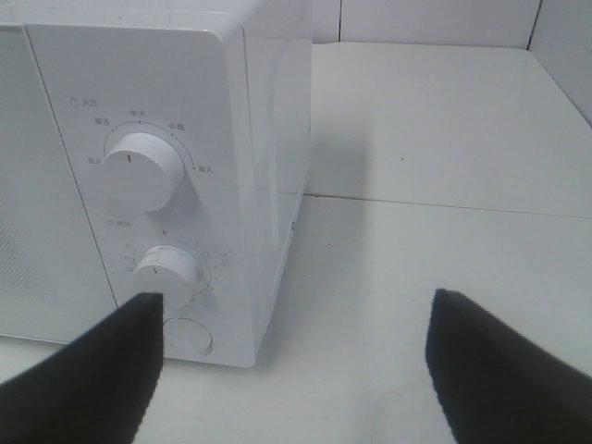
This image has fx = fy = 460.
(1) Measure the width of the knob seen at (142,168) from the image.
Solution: Somewhere near 3.5 cm.
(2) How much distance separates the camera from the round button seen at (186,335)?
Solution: Somewhere near 31.8 cm.
